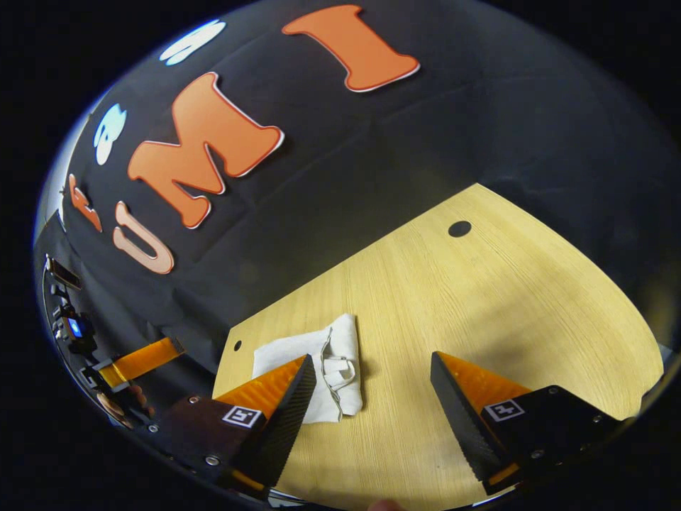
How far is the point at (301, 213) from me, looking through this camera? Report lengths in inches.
20.1 in.
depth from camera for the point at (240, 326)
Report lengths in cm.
Close to 83.0 cm.
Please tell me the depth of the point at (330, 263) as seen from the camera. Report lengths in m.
It's roughly 0.635 m from the lens.
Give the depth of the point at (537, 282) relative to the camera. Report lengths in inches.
It's roughly 9.4 in from the lens.
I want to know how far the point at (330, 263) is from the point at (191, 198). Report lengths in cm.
Around 42.5 cm, point to point.
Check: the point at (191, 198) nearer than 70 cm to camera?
yes
